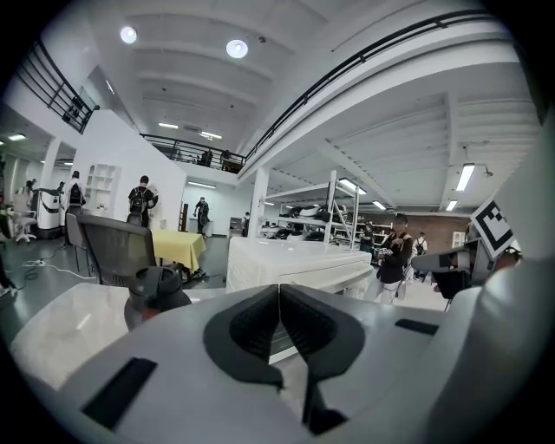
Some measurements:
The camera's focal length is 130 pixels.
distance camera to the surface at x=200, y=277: 1.9 metres
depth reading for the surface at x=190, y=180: 4.5 metres
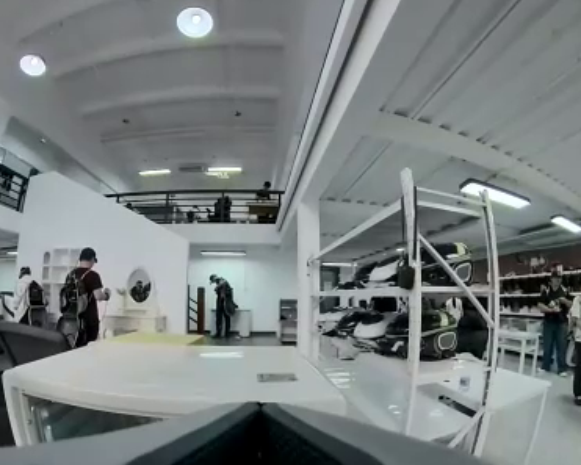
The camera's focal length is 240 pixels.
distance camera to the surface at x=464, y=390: 1.2 metres
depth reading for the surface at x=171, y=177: 7.9 metres
